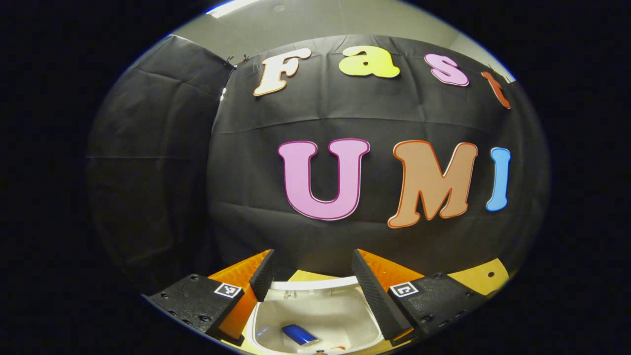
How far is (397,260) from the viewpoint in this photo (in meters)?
0.448

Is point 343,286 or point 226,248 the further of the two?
point 226,248

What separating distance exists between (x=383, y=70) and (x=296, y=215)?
69.3 centimetres

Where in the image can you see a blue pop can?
(299, 336)

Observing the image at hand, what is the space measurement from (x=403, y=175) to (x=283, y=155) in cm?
39.9

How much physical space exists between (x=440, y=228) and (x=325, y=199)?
0.430m

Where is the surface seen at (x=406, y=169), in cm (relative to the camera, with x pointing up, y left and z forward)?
(2.9, -25.4, 38.3)

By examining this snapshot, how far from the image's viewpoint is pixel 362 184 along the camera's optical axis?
0.457 metres

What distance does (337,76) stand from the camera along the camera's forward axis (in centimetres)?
45.4

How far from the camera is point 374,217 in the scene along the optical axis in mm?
457

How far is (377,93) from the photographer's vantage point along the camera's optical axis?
1.357 ft

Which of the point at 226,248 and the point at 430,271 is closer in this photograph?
the point at 430,271

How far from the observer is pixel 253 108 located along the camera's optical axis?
22.48 inches

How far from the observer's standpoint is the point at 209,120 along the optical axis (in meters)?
0.585

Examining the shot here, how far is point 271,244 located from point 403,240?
0.518 m

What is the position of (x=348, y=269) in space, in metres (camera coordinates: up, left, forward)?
(-0.409, -0.132, 0.515)

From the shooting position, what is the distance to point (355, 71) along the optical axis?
0.432 meters
